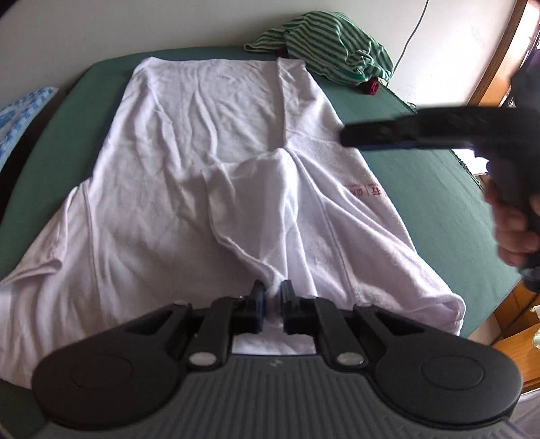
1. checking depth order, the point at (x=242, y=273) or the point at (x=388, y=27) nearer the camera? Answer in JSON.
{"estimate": "point at (x=242, y=273)"}
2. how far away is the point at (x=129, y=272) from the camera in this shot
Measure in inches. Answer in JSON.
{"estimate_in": 6.7}
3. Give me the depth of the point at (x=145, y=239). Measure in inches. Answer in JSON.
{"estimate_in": 7.5}
